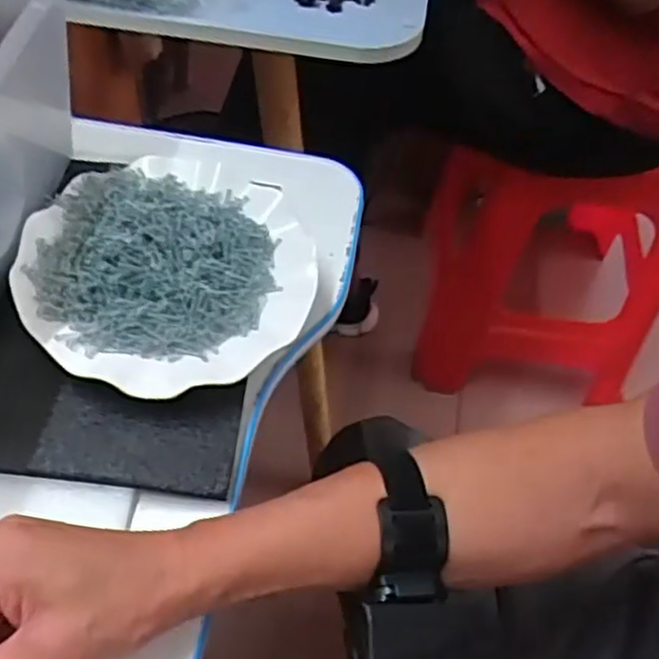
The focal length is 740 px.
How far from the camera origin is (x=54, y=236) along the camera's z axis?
1.562ft

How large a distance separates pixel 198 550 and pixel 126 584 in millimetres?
39

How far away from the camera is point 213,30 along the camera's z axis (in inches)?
22.50

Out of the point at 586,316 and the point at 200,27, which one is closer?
the point at 200,27

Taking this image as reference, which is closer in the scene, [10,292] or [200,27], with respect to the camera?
[10,292]

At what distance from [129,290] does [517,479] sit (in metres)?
0.258

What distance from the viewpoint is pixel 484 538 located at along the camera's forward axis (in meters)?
0.388

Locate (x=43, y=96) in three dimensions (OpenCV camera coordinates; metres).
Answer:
(-0.223, -0.181, 0.589)

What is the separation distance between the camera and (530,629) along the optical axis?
0.543 metres

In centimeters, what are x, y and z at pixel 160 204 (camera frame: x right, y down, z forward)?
(-11.2, -8.2, 49.4)

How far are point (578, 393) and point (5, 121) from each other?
100.9 centimetres

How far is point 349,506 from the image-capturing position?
374 mm

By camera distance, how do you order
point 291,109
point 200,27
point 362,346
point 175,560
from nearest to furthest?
point 175,560
point 200,27
point 291,109
point 362,346

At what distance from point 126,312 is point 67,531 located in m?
0.158

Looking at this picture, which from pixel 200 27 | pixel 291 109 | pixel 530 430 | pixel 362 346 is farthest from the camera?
pixel 362 346

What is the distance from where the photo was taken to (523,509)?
0.389m

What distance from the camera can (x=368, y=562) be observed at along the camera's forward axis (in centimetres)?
37.2

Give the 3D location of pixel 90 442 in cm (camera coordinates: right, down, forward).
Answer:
(-13.8, 6.5, 42.0)

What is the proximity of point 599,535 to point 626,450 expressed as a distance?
48 millimetres

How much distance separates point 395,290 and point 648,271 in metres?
0.479

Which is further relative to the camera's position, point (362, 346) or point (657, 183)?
point (362, 346)

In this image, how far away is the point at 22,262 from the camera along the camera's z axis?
45.8 centimetres

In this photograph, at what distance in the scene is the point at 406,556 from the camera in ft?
1.223
